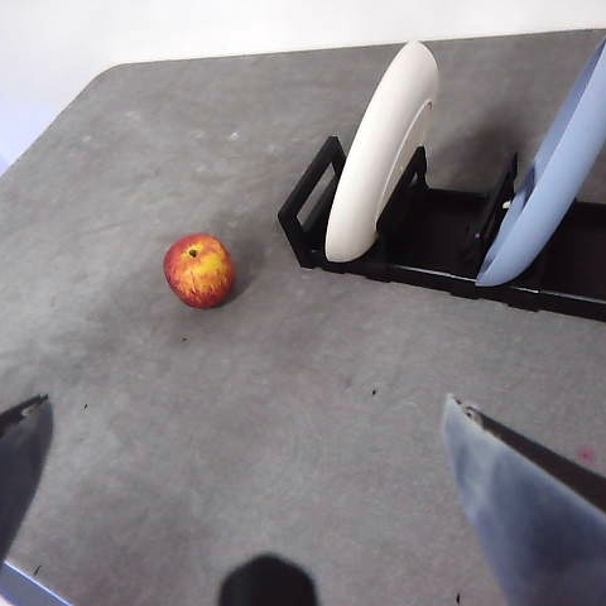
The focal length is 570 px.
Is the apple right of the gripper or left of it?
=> left
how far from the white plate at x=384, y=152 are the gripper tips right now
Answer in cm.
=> 33.2
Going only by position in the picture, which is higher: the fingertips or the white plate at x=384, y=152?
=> the white plate at x=384, y=152
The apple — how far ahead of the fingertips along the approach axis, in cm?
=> 42.5
